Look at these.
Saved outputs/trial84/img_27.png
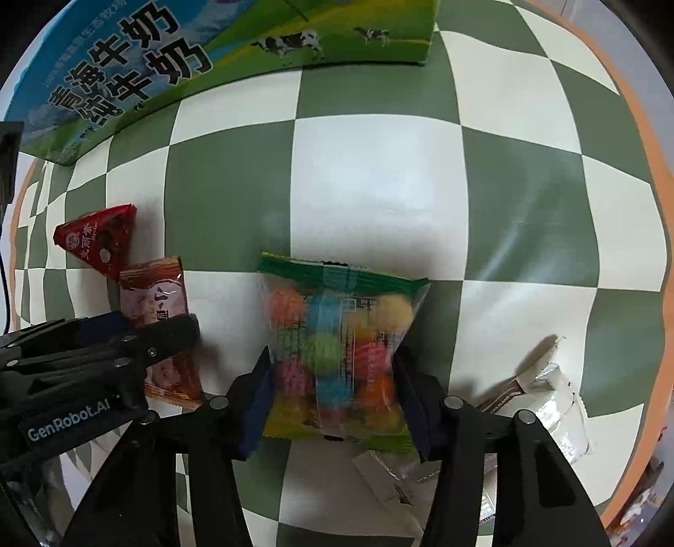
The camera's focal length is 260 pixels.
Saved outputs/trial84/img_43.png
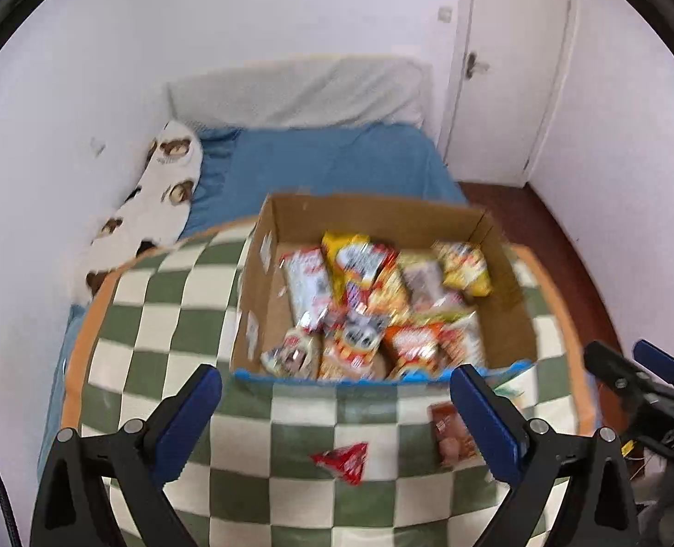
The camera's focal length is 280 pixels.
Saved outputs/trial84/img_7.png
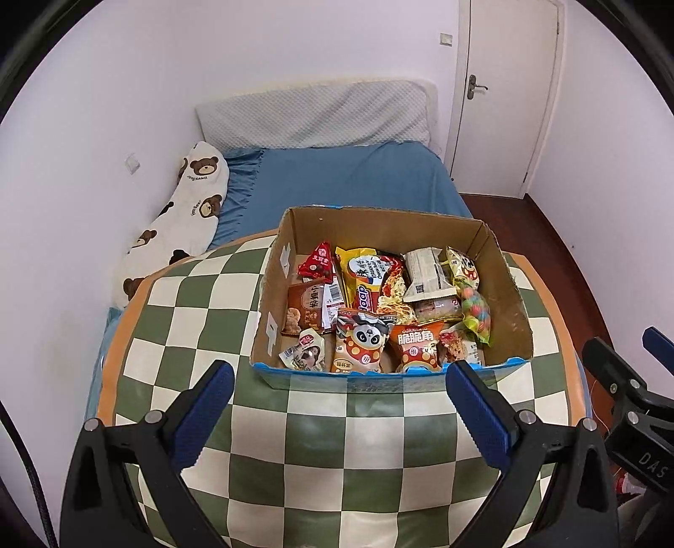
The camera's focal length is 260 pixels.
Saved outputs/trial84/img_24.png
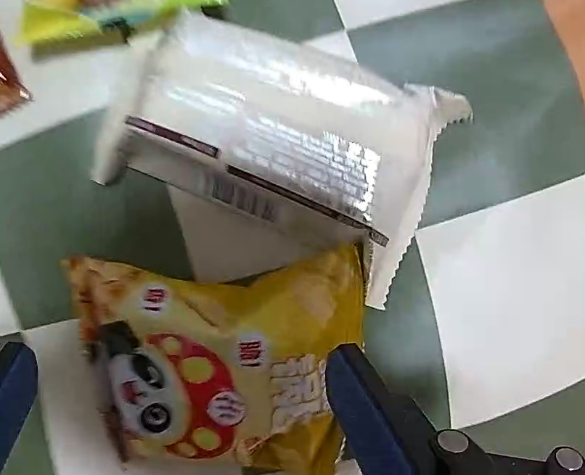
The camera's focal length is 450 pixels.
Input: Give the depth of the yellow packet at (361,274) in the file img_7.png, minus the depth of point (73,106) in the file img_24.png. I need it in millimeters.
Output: 270 millimeters.
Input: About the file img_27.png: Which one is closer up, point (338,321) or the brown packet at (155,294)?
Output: Point (338,321).
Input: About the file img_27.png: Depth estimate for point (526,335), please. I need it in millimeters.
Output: 94 millimeters.
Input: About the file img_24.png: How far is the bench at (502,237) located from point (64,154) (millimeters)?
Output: 157 millimeters.
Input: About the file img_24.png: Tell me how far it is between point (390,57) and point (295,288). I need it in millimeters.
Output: 83 millimeters.
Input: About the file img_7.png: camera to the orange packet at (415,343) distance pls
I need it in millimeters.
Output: 320 millimeters.
